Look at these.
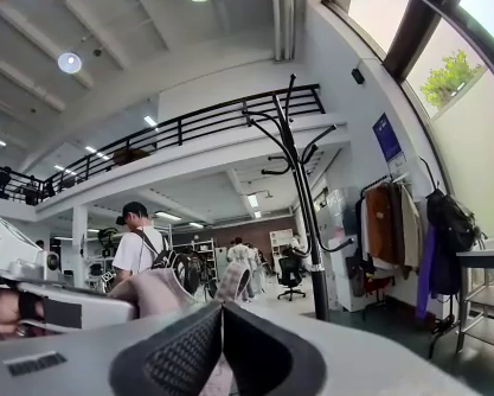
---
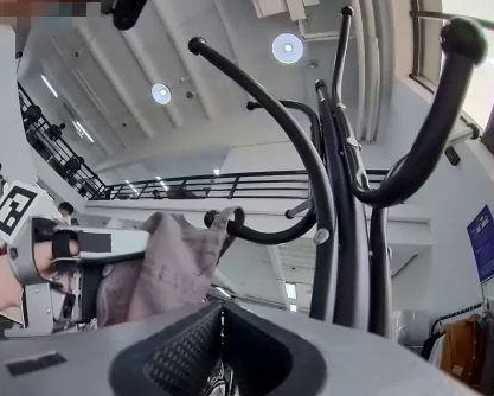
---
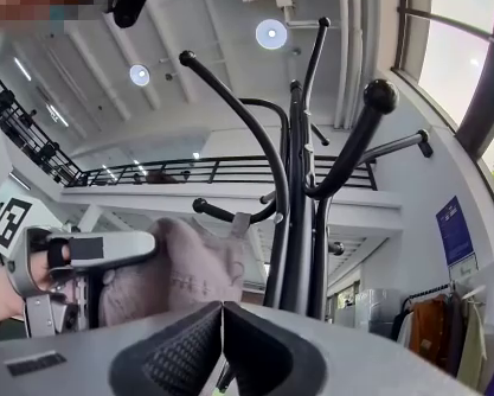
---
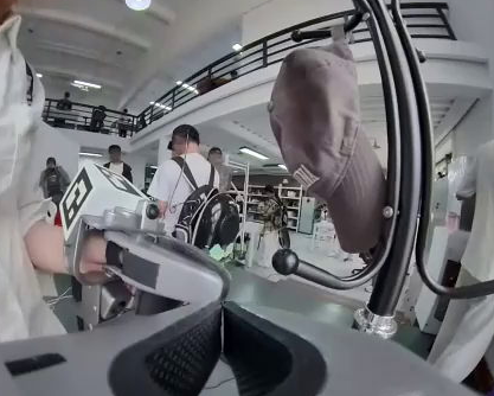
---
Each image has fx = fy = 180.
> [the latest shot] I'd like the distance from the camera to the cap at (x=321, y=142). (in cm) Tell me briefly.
Somewhere near 18 cm.
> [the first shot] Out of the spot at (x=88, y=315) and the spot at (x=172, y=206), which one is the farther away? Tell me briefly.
That's the spot at (x=172, y=206).
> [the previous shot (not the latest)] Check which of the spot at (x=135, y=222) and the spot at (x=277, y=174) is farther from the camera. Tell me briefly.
Probably the spot at (x=135, y=222).
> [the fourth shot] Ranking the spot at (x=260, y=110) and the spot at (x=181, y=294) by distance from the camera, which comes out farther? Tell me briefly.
I think the spot at (x=260, y=110).
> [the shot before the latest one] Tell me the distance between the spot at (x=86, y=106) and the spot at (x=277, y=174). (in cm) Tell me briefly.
It comes to 799 cm.
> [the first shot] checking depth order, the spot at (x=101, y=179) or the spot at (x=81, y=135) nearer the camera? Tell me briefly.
The spot at (x=101, y=179) is closer to the camera.
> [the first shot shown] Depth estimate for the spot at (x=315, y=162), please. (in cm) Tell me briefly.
363 cm.
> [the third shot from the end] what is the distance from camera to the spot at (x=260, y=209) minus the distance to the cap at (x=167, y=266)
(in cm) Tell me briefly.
The spot at (x=260, y=209) is 216 cm farther back.
